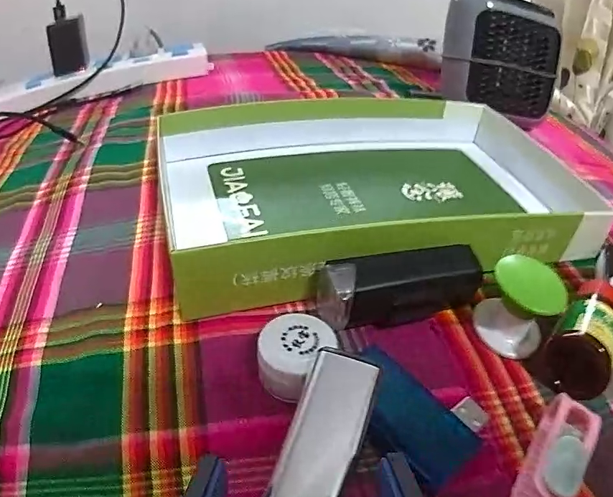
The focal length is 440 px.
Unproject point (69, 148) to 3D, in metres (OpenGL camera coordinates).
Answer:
(-0.183, 0.089, -0.310)

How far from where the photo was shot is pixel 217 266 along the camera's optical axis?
6.22 inches

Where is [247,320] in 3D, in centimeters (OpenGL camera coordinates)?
(-2.3, -2.8, -17.4)

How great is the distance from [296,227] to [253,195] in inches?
1.51

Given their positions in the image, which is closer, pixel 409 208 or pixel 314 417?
pixel 314 417

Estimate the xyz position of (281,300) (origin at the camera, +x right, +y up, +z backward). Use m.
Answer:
(-0.010, -0.021, -0.179)

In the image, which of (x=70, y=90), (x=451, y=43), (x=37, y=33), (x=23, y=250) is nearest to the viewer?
(x=23, y=250)

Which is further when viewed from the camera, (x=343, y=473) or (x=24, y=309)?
(x=24, y=309)

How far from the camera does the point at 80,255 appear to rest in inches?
8.05

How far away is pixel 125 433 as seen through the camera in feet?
0.430

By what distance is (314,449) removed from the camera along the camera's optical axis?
112 mm

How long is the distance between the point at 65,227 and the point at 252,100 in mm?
202

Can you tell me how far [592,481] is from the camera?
0.399 feet

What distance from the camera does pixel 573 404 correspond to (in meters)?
0.127

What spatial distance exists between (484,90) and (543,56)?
2.84 inches

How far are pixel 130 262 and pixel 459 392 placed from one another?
0.156 meters

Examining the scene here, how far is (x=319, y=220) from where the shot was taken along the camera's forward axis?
0.751 feet

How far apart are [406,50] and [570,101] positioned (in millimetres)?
308

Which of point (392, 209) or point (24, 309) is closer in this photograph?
point (24, 309)

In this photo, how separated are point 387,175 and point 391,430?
18.3 cm

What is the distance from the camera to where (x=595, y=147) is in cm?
41.3

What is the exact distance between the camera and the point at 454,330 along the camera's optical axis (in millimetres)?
176

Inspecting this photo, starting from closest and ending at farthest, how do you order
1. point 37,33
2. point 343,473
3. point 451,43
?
point 343,473, point 451,43, point 37,33
